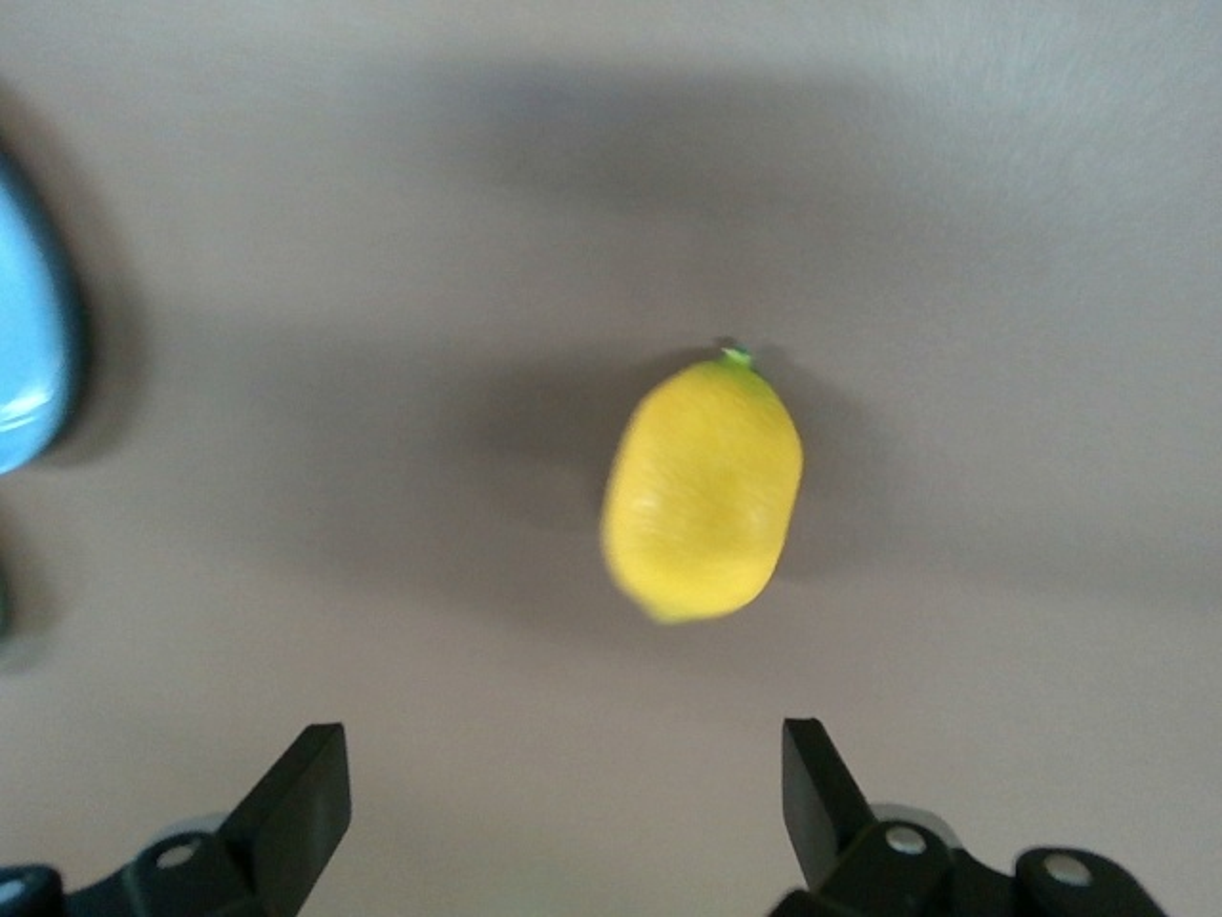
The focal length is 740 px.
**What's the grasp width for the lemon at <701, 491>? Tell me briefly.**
Best guess: 63 mm.

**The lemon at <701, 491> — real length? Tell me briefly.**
around 101 mm

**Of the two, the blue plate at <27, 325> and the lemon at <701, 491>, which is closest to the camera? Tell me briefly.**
Going with the lemon.

